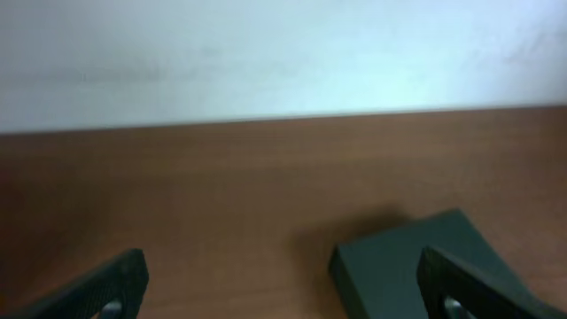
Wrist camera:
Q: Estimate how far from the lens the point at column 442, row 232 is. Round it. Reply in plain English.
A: Estimated at 40 cm.
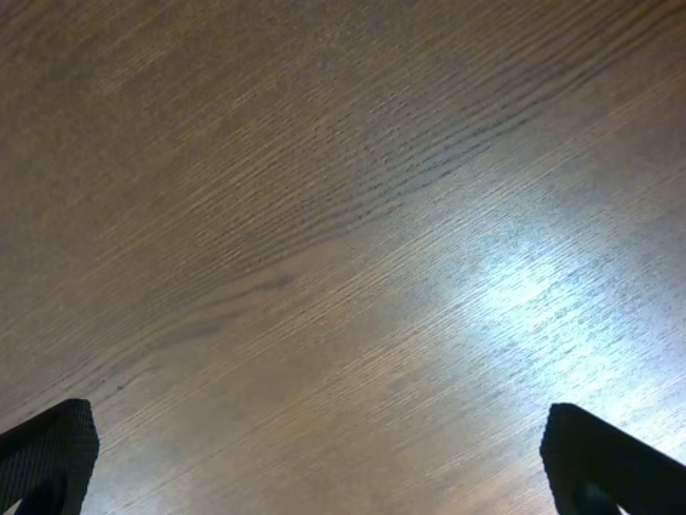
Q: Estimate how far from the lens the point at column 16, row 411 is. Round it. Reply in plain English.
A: Estimated at 27 cm.
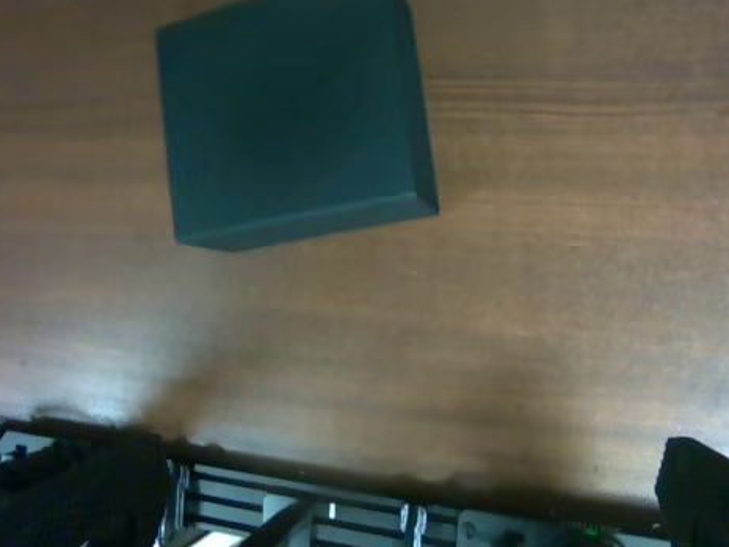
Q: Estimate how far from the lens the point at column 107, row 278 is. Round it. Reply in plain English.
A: Estimated at 56 cm.
